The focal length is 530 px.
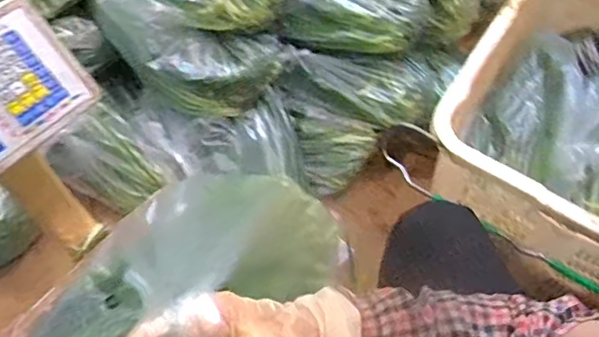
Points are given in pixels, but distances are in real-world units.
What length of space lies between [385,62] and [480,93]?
19.4cm

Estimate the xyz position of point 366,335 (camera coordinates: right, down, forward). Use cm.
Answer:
(4.5, 10.9, 35.3)

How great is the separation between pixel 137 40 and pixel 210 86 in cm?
16.3

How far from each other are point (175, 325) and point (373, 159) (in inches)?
30.66

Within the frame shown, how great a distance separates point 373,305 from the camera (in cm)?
36.7

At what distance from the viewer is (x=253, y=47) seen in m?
0.950

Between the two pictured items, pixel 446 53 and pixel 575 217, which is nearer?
pixel 575 217

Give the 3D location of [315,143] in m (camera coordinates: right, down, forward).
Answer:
(0.033, -0.050, 1.052)

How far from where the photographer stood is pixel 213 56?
3.001 feet

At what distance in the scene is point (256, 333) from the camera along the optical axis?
0.318 meters

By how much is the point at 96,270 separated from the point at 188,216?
15.9 centimetres

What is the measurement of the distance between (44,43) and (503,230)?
2.337 feet

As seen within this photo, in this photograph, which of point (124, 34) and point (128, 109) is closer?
point (124, 34)

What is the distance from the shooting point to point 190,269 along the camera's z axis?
20.25 inches

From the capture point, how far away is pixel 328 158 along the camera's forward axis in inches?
41.61

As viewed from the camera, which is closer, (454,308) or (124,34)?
(454,308)

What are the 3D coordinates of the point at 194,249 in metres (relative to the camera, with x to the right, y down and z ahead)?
(-0.098, 0.075, 0.517)

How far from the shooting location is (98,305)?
60.7 centimetres

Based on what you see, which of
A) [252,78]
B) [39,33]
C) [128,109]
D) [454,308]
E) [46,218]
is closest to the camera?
[454,308]

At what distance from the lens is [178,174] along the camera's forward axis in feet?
3.255

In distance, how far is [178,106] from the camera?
3.215 feet

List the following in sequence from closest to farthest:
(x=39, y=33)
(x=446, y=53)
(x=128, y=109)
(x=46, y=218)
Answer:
(x=39, y=33) < (x=46, y=218) < (x=128, y=109) < (x=446, y=53)

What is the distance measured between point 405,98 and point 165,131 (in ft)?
1.505
